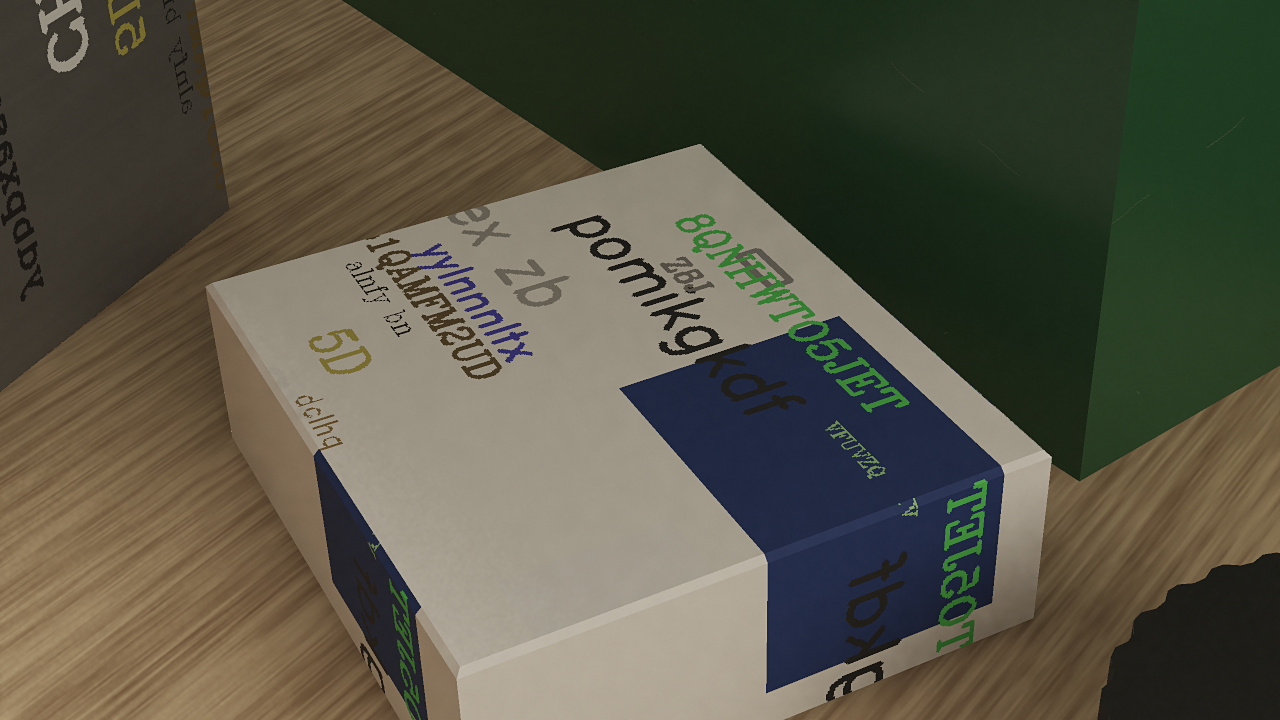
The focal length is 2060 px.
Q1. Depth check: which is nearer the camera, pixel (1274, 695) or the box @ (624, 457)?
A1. Pixel (1274, 695)

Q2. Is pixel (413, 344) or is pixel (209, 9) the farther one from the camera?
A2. Pixel (209, 9)

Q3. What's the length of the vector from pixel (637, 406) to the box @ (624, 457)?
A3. Approximately 10 mm

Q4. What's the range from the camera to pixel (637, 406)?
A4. Approximately 251 mm

